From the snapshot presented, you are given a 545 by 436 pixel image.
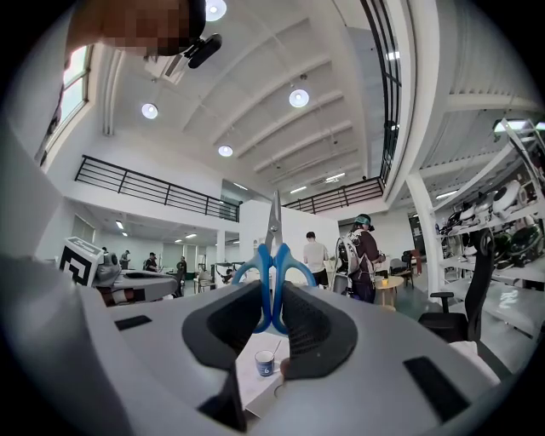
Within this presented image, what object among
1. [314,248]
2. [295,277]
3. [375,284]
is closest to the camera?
[375,284]

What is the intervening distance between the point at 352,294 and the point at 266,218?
365.8cm

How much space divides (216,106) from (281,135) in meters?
2.978

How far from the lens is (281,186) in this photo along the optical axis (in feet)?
28.543

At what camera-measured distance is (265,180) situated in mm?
7880

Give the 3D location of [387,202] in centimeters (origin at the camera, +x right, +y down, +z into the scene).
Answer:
(387.9, -63.0, 357.4)

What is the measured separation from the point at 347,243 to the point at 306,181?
739.2 cm

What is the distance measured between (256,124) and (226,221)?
4231mm

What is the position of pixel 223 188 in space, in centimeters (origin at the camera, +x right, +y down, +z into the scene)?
(-274.9, -174.5, 667.1)

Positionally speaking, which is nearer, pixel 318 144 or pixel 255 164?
pixel 318 144

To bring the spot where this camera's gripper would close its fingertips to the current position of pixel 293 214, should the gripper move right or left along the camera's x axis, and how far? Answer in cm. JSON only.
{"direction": "right", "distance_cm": 62.2}

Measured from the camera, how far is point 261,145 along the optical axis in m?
5.686

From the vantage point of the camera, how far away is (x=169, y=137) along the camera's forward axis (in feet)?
12.315

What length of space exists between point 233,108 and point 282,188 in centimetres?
594.7

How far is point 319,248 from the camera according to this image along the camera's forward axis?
239.7 cm

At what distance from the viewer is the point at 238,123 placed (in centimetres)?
442.3

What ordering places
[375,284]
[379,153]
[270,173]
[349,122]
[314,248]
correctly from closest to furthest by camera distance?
[375,284] < [314,248] < [349,122] < [379,153] < [270,173]

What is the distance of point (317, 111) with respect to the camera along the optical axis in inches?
161.45

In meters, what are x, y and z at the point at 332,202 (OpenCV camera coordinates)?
(2.391, -0.748, 4.976)

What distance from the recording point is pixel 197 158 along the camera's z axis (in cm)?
467.6

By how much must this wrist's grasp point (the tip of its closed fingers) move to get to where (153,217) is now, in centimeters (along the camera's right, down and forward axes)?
(-360.4, -14.4, 294.3)

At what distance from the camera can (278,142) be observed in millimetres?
5616

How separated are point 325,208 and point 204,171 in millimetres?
5283

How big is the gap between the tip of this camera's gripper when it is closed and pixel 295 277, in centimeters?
367.4

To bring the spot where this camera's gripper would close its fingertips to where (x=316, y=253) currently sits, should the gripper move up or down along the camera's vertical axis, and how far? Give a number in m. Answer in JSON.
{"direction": "down", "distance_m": 0.577}

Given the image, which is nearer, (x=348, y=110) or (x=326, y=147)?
(x=348, y=110)

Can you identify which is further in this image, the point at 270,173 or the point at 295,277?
the point at 270,173
